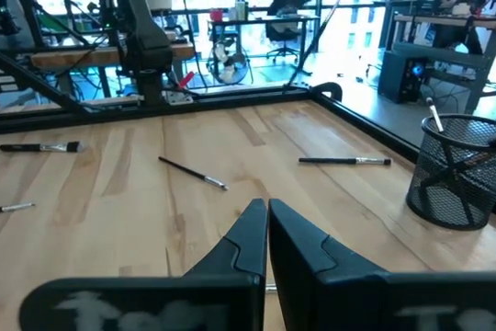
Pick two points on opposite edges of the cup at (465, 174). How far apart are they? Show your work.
Actual size ≈ 12.4 cm
Edges: (454, 229), (478, 117)
Size in pixels = √((478 − 454)² + (229 − 117)²) = 115 px
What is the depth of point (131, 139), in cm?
53.4
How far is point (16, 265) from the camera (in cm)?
28.1
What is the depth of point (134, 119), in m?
0.622
